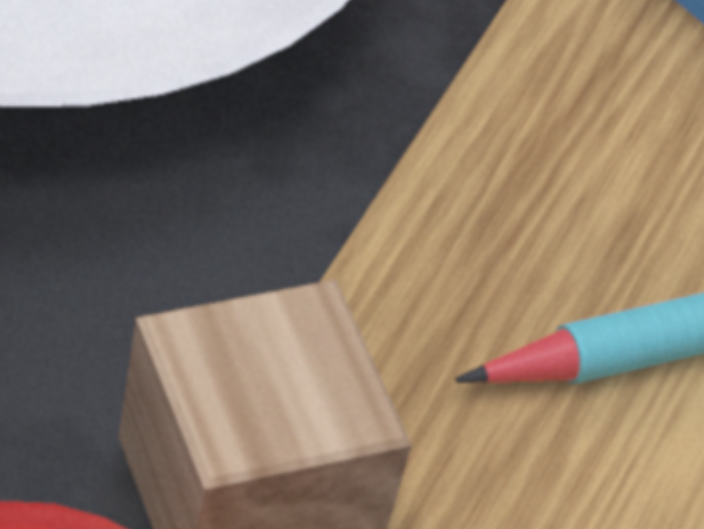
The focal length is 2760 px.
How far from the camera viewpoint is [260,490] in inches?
16.67

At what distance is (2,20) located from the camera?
1.691 ft

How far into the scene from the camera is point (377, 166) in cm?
51.2

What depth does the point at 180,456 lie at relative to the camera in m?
0.43

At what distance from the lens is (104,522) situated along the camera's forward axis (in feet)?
1.27

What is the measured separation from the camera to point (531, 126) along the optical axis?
523 mm
